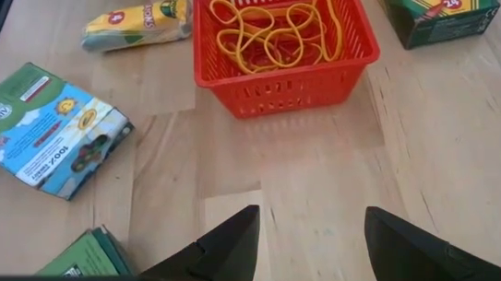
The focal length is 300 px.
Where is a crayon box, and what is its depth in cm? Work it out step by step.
Position in the image: (62, 128)
Edges: (25, 181), (76, 87)
Span in pixels = sqrt((76 - 25)**2 + (181 - 87)**2) = 107 px
True span ~ 7.6 cm
Distance from the camera = focal length * true span / span in pixels = 300 * 7.6 / 107 = 21.3 cm
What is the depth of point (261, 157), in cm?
22.1
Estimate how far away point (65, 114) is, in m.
0.213
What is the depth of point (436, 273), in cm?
6.4
